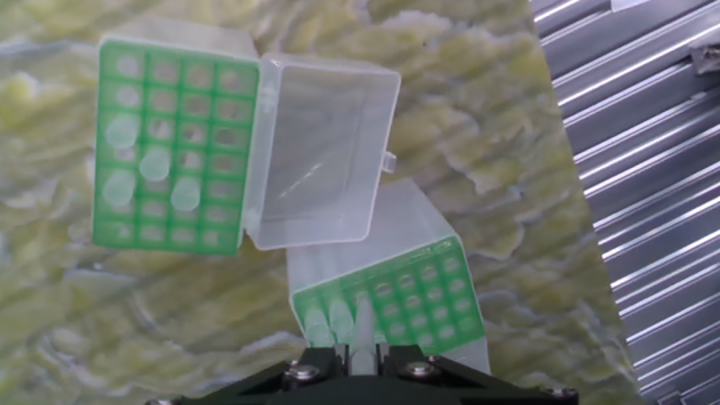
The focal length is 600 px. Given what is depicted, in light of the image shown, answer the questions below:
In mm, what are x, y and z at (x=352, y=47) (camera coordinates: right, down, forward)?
(-6, -122, 470)

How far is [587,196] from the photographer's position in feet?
1.871

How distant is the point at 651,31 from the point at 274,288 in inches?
15.75

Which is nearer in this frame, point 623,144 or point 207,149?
point 207,149

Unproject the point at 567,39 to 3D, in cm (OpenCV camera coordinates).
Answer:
(17.5, -13.8, 50.3)

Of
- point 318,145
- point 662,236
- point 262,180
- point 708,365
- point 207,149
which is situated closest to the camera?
point 207,149

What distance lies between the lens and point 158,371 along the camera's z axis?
0.561m

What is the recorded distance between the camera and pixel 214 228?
0.370 meters

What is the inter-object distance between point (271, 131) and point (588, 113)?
0.314 m

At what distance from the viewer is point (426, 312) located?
0.424 metres

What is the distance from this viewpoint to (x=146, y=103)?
0.332m

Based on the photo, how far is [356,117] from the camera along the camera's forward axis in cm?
49.4

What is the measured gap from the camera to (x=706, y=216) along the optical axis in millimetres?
608

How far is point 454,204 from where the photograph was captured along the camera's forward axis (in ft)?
1.789

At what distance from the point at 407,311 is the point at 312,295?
0.221 ft

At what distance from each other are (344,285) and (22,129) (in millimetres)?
267

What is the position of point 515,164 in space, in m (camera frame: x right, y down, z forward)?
(0.140, -0.034, 0.540)

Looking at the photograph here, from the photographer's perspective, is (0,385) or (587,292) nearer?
(0,385)

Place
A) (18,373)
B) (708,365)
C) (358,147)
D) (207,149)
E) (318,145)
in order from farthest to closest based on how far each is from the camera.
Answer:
(708,365)
(18,373)
(318,145)
(358,147)
(207,149)

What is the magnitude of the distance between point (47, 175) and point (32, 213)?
1.40 inches

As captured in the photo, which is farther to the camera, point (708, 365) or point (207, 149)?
point (708, 365)

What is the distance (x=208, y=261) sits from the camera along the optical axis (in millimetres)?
524

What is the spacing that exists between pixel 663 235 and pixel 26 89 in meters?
0.585
